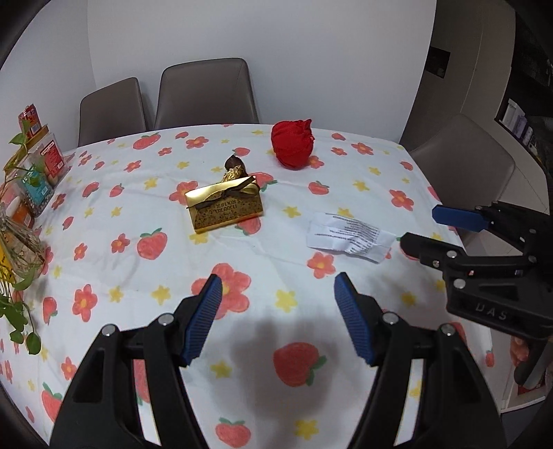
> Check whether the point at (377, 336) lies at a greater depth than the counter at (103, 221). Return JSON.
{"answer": false}
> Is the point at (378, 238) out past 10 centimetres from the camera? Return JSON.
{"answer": true}
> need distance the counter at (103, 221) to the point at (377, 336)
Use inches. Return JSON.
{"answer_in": 15.9}
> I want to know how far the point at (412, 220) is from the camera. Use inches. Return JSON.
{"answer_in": 12.4}
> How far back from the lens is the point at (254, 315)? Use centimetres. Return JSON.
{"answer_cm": 21.2}
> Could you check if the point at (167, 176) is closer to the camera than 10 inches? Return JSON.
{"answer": false}
